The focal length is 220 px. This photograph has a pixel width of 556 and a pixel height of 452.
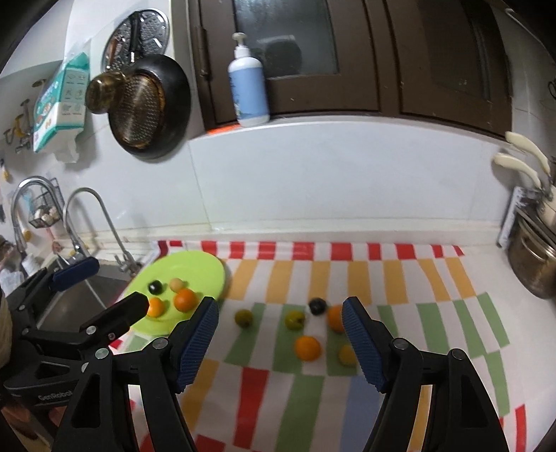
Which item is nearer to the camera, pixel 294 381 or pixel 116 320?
pixel 116 320

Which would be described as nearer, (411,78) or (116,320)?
(116,320)

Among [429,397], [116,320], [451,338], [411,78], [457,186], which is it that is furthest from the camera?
[457,186]

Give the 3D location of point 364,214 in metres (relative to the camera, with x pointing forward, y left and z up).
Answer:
(0.395, -0.164, 0.024)

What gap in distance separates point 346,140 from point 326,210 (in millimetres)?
136

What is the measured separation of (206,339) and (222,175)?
0.353 m

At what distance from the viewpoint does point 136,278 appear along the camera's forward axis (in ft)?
1.262

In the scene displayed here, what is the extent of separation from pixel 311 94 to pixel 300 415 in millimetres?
493

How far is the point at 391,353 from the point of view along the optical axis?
0.213 ft

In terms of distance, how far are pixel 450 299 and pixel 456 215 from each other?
0.647 feet

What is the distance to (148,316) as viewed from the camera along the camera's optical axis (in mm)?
307

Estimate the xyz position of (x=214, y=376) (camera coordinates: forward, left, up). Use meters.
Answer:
(0.222, 0.082, -0.190)

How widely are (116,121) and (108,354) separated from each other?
17.95 inches

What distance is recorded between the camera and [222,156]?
38.0cm

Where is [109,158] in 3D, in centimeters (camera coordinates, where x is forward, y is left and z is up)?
(41.0, 42.0, 17.7)

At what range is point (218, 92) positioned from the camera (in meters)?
0.376

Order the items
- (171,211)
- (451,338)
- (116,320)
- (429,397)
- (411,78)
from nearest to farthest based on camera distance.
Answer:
(116,320) → (429,397) → (451,338) → (411,78) → (171,211)

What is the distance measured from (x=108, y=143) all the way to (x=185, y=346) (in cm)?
55.5

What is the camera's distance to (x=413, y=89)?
0.303 meters

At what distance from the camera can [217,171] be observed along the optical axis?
1.302 feet

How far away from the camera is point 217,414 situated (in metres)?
0.175

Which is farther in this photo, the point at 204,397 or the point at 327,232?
the point at 327,232

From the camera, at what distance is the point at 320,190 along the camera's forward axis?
0.387 m
